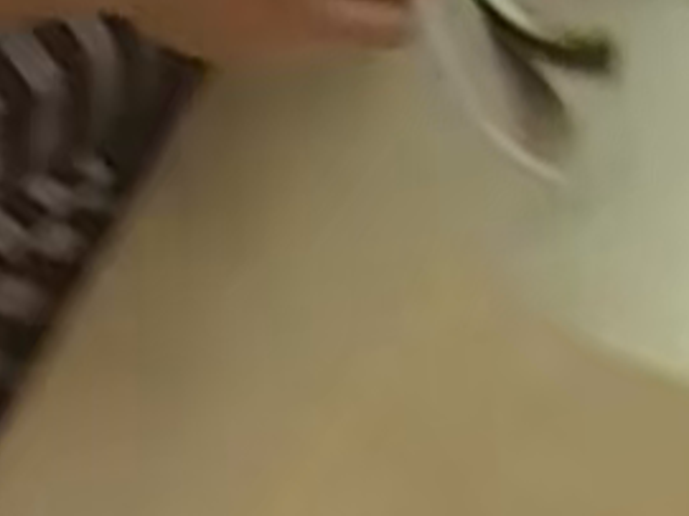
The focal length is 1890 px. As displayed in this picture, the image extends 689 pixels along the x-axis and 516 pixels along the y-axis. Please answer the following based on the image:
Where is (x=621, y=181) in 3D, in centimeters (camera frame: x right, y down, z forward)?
(11.0, -3.0, 75.0)

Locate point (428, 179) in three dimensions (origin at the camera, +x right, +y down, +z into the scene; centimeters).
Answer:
(2.8, -2.6, 62.5)

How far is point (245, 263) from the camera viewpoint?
619mm

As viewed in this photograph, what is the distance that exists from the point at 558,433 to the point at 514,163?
6.19 inches

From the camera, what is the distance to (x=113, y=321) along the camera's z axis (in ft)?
2.022

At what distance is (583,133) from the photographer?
744 millimetres

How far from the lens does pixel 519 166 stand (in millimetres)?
679

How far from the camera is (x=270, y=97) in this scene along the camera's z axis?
667 mm

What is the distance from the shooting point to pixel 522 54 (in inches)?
30.29

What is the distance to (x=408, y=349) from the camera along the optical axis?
0.570 metres

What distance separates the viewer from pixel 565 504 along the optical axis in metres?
0.523

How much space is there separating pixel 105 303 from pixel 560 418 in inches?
6.48

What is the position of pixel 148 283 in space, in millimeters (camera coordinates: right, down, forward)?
(-65, 8, 628)

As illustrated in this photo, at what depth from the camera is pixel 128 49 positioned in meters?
0.747
